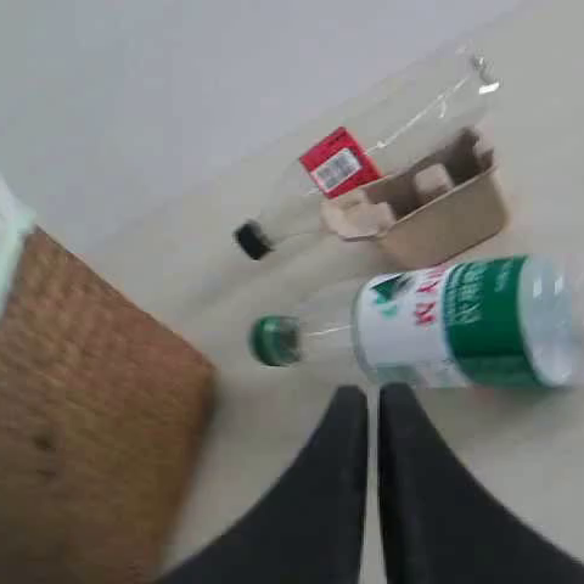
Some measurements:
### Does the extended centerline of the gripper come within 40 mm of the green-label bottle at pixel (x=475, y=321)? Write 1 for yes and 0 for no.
0

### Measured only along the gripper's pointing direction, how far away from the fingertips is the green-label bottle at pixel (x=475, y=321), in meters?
0.146

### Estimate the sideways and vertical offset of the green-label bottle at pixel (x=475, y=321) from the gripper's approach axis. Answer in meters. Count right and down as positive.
(0.048, 0.047)

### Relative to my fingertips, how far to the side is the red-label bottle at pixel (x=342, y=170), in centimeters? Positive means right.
-2.1

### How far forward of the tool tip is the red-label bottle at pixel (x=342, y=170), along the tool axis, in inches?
14.1

